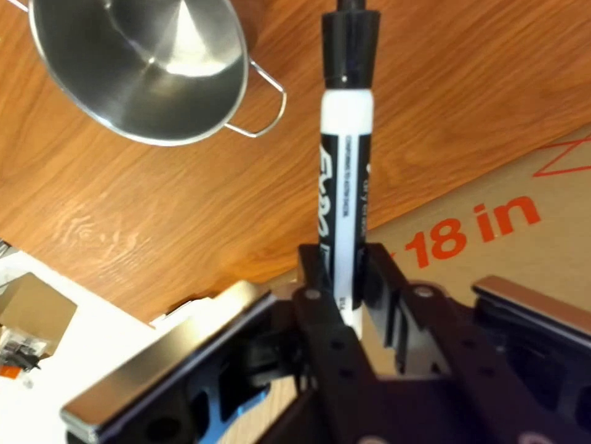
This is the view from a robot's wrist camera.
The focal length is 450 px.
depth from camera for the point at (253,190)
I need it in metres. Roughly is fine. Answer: 0.33 metres.
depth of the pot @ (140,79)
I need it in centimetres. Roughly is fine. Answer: 26 centimetres.
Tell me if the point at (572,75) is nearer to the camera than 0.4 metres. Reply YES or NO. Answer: YES.
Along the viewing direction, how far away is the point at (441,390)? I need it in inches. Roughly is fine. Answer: 4 inches.
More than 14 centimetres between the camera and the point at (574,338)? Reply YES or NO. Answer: NO.
